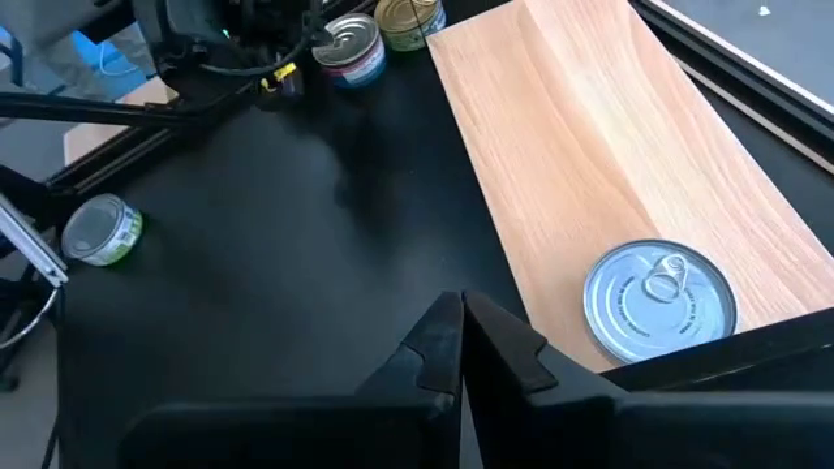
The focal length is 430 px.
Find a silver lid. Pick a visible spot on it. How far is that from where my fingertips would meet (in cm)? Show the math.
Where the fingertips would meet: at (465, 308), depth ≈ 10.9 cm
Silver lid: at (658, 293), depth ≈ 27.4 cm
Forward = object depth - fingertip depth = 27.4 - 10.9 = 16.5 cm
Right of the fingertips ≈ 14.2 cm
Down from the fingertips ≈ 1.9 cm
Straight-line distance = √(forward² + right² + down²) = √(16.5² + 14.2² + 1.9²) = 21.9 cm
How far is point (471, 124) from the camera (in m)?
0.410
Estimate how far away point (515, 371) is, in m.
0.065
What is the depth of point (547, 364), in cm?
6.7
